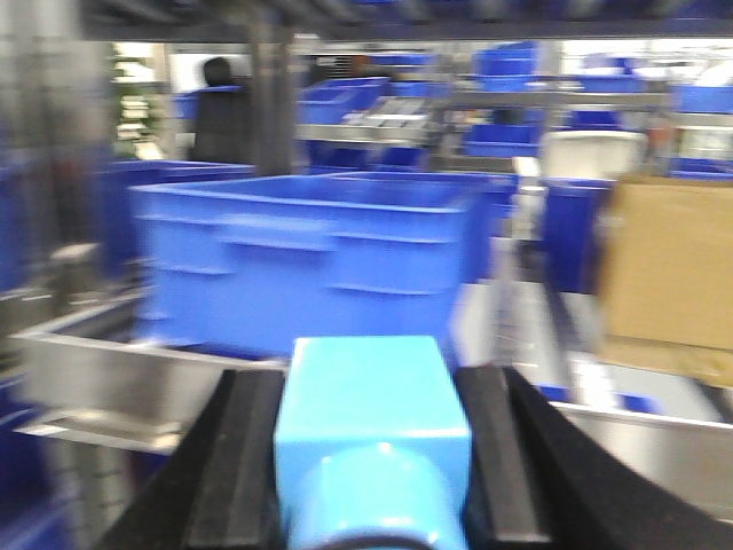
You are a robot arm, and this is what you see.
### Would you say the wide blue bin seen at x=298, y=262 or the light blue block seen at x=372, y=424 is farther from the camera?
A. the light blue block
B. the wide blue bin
B

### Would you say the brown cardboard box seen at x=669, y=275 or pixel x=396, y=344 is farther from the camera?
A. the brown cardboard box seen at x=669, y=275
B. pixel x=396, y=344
A

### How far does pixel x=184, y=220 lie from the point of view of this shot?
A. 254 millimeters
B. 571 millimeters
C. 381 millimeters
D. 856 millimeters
B

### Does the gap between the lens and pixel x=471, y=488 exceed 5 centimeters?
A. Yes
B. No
A

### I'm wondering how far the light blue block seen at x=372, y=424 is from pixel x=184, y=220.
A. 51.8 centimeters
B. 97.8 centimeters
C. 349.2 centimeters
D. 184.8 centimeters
A

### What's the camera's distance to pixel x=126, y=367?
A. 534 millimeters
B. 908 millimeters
A

